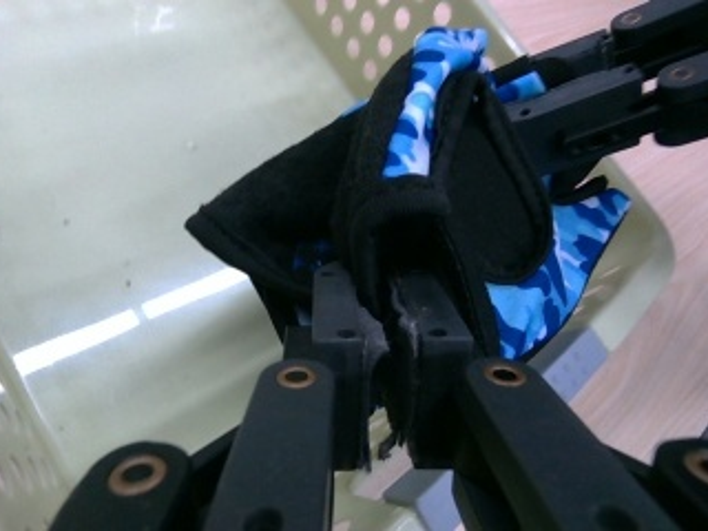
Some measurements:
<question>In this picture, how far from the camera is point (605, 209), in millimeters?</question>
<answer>That's 144 millimeters.</answer>
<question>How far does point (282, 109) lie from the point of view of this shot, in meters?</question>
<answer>Around 0.236 meters.</answer>
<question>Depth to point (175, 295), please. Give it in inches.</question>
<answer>It's about 7.0 inches away.</answer>
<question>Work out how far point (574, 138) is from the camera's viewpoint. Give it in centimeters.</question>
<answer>Roughly 13.1 centimeters from the viewpoint.</answer>
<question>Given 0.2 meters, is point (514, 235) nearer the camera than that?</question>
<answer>Yes</answer>
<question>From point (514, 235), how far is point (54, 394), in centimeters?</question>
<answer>They're about 14.8 centimeters apart.</answer>
